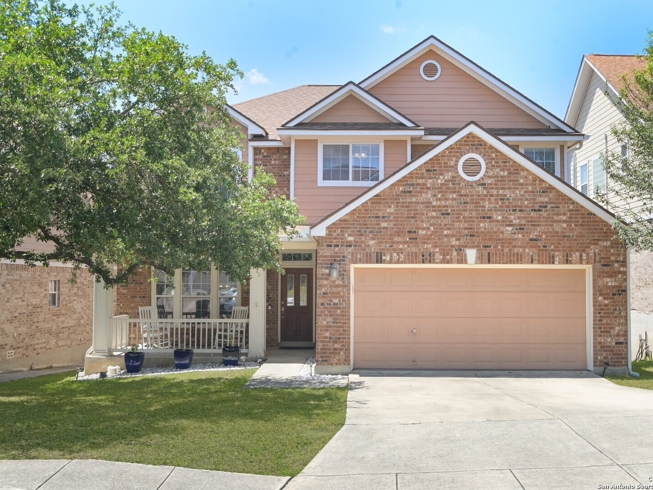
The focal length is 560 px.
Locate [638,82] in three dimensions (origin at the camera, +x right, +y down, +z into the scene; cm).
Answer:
(629, -328, 1126)

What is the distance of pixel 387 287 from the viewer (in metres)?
12.5

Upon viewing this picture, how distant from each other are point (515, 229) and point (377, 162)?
476cm

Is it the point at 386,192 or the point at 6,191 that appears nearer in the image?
the point at 6,191

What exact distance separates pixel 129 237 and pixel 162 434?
3447 mm

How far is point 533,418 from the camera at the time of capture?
26.1 ft

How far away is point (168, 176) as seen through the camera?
9.67m

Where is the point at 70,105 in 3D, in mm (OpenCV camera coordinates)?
(-4288, -2332, 9375)

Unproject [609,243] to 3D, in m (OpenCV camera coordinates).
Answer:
(6.09, -0.02, 12.00)

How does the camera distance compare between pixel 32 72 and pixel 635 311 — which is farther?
pixel 635 311

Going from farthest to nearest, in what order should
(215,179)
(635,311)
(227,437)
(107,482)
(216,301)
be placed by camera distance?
1. (635,311)
2. (216,301)
3. (215,179)
4. (227,437)
5. (107,482)

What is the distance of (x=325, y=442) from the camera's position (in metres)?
7.15

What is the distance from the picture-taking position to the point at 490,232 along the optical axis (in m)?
12.0

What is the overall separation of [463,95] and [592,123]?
294 inches

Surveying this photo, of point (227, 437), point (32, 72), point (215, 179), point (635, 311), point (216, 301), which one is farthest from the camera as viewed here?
point (635, 311)

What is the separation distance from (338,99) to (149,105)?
629 centimetres

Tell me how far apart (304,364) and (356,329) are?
177cm

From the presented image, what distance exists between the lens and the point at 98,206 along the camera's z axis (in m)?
9.74

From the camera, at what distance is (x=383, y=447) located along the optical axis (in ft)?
22.6

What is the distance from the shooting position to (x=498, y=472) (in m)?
5.97

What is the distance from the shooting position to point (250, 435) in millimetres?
7406

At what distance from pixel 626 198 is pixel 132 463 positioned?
35.0ft

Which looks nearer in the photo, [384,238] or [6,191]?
[6,191]
